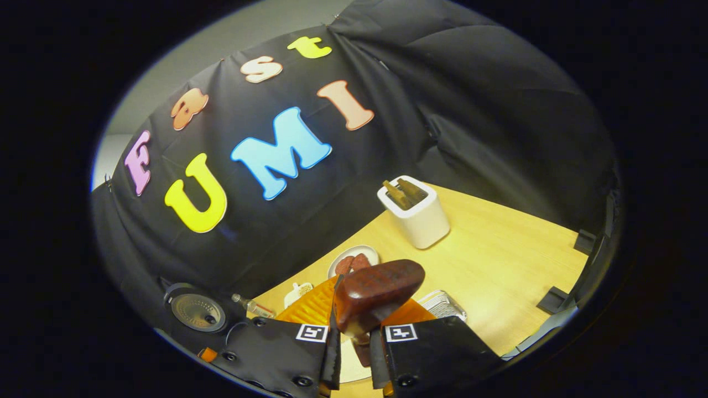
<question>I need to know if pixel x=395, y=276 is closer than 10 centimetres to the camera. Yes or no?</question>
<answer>yes</answer>
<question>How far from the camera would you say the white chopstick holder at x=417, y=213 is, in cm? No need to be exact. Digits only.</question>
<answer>41</answer>
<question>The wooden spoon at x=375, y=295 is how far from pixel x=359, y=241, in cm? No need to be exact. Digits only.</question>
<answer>66</answer>
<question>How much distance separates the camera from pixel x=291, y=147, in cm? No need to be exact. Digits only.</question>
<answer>68</answer>
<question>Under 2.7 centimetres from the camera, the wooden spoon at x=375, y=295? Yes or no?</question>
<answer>no</answer>
